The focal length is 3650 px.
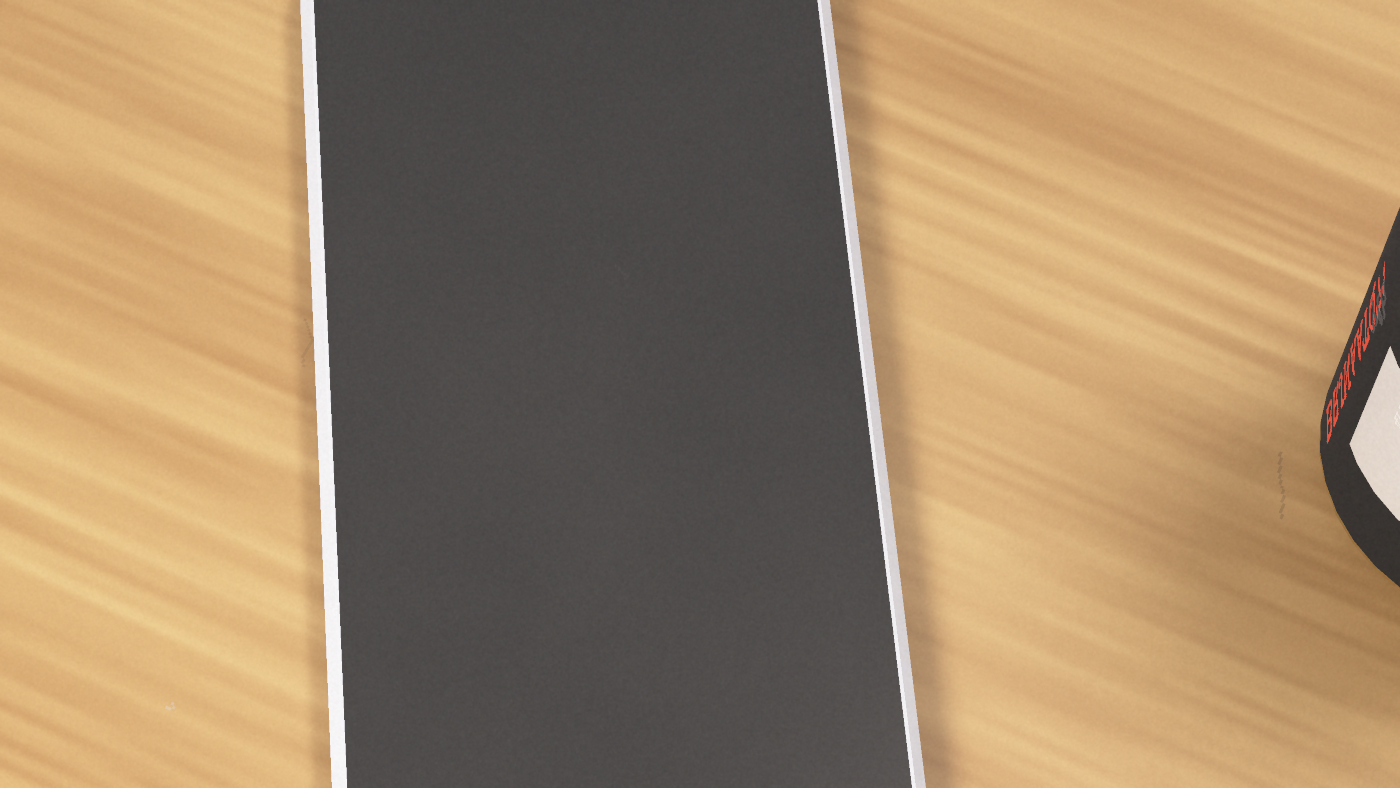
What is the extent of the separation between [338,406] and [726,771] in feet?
0.243

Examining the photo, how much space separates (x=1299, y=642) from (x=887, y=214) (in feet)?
0.280

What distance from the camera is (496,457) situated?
0.491 m

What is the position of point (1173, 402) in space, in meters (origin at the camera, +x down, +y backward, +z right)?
(0.001, -0.508, 0.066)

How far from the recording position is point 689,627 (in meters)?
0.480

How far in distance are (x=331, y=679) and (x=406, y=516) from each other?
0.082 ft

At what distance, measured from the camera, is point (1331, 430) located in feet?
1.614

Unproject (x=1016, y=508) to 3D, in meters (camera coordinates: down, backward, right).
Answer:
(0.016, -0.499, 0.043)

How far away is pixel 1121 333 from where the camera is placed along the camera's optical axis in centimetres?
51.3

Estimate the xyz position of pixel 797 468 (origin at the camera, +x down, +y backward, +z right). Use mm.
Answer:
(10, -492, 13)

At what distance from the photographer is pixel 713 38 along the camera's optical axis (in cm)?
52.4

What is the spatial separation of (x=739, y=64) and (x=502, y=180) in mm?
39

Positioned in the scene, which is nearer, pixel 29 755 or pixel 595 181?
pixel 29 755

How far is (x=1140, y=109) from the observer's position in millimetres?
531

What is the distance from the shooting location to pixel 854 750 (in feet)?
1.551

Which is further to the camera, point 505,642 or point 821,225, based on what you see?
point 821,225

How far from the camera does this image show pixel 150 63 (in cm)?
52.9

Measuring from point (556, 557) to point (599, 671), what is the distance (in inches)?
0.69

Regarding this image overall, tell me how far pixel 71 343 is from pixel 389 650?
2.69 inches

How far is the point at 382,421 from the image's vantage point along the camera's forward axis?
0.493 meters
